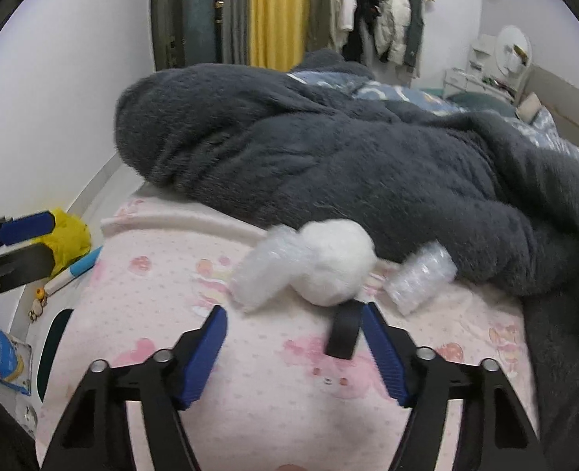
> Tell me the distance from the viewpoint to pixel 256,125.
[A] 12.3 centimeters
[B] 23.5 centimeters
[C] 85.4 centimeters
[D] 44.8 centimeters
B
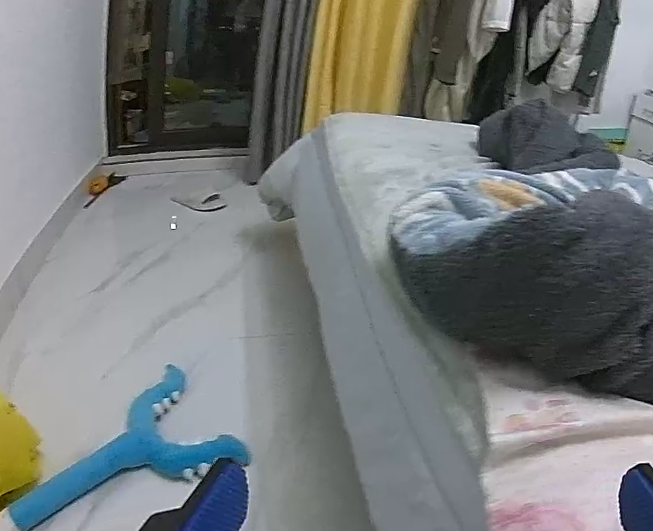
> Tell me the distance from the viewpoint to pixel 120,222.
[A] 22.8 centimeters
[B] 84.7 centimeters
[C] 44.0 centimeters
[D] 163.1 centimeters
D
